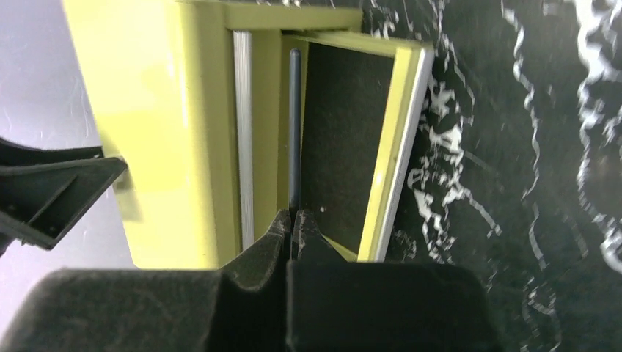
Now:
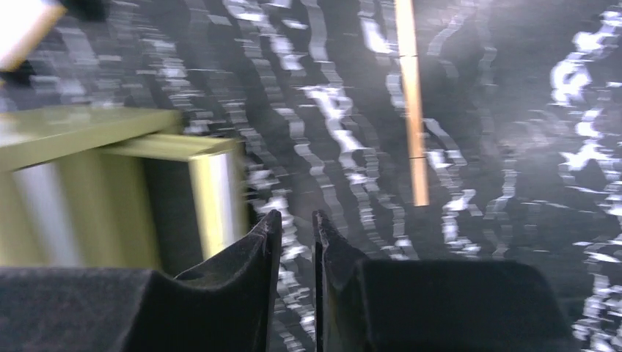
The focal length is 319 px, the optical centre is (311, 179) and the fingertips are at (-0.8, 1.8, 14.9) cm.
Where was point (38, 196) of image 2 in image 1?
[240, 62]
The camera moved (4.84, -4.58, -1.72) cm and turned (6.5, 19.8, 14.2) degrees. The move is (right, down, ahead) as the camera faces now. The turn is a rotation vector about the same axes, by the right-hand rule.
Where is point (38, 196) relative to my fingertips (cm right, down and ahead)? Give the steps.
In image 1: (240, 62)
Lens distortion: small
Corrected for the turn = (240, 62) rotated by (-6.5, -19.8, -14.2) degrees = (87, 124)
Parallax in y = 124 − 196 = -72 px
Pixels from centre = 124 − 179 = -55 px
Depth = (focal length × move down − pixels from centre × move ahead) / parallax = (319 × (-4.58) − (-55) × (-1.72)) / (-72) = (-1461.02 − 94.6) / (-72) = -1555.62 / (-72) = 21.6 cm
Right of the camera ≈ -18.8 cm
Down from the camera ≈ 1.2 cm
Offset = (right, down, depth) − fingertips = (-18.8, 1.2, 21.6) − (-0.8, 1.8, 14.9) = (-18.0, -0.6, 6.7) cm
Between the fingers? no
